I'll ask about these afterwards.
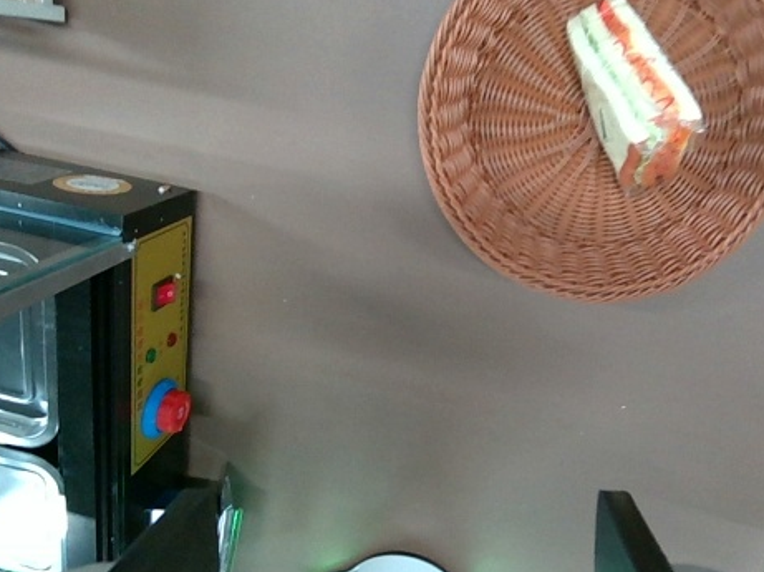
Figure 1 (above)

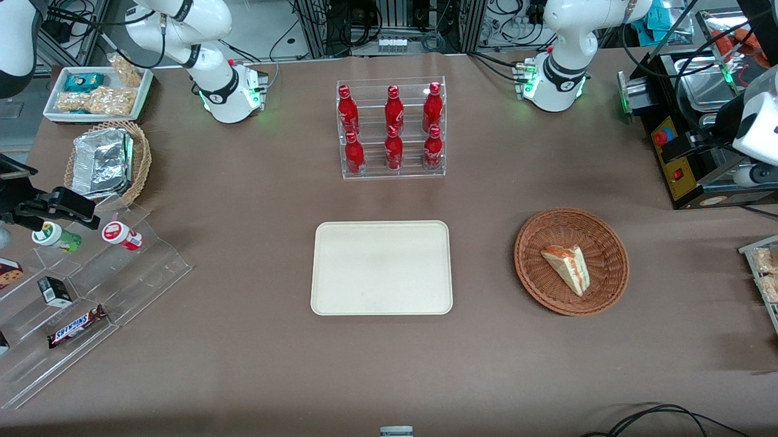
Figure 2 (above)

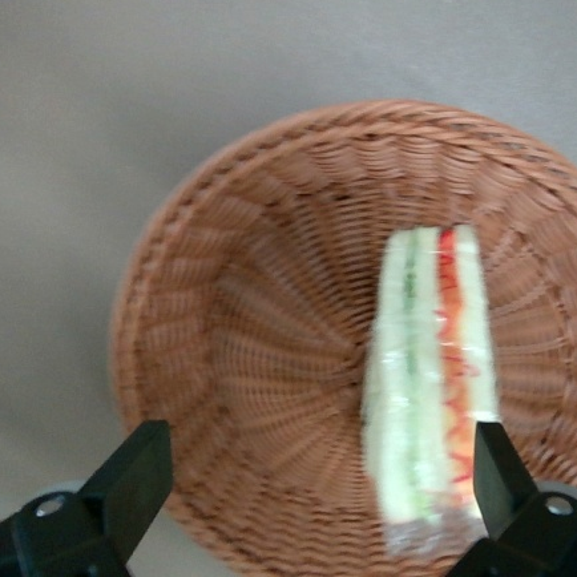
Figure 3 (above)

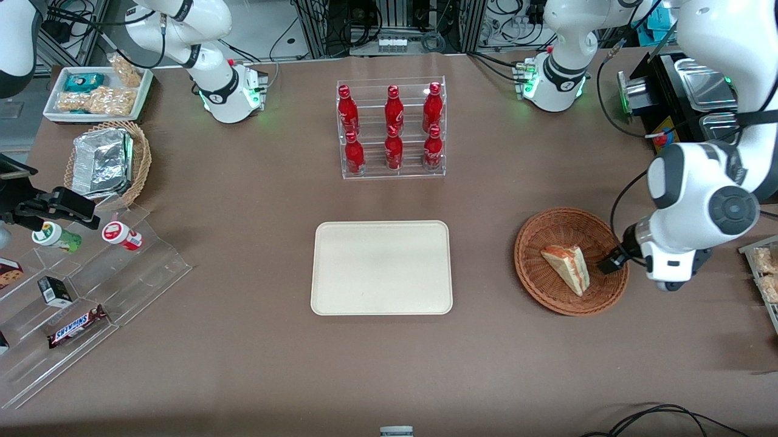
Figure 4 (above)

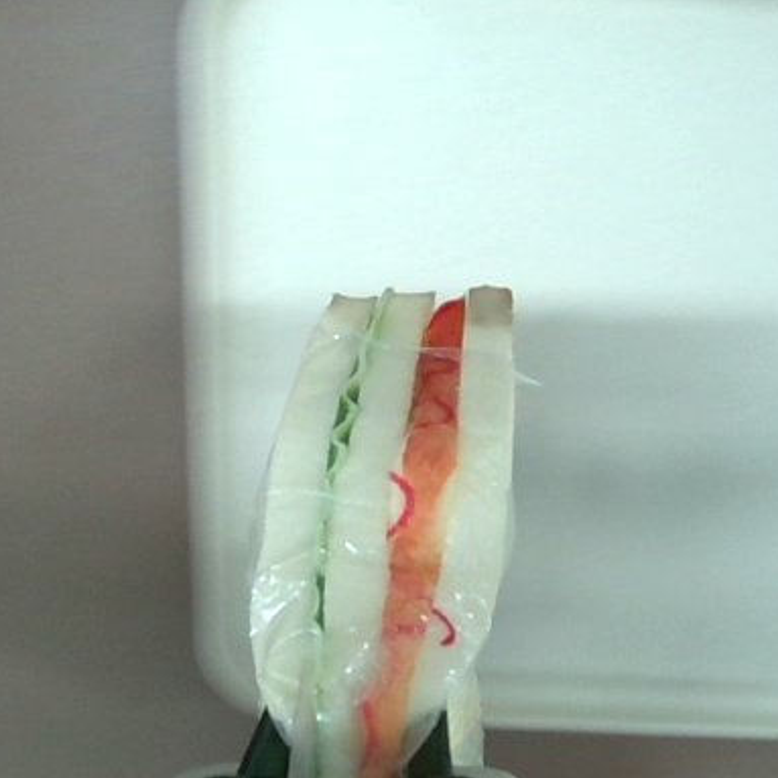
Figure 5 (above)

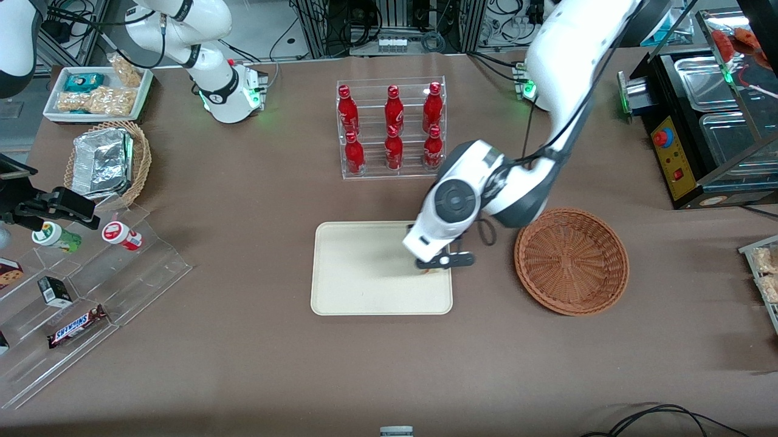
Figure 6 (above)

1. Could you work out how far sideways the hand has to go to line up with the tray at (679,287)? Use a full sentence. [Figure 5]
The lateral offset of the tray at (679,287) from the gripper fingertips is 10.2 cm right.
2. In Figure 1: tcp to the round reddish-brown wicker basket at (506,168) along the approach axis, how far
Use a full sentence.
The approach depth from the fingertips to the round reddish-brown wicker basket at (506,168) is about 41.3 cm.
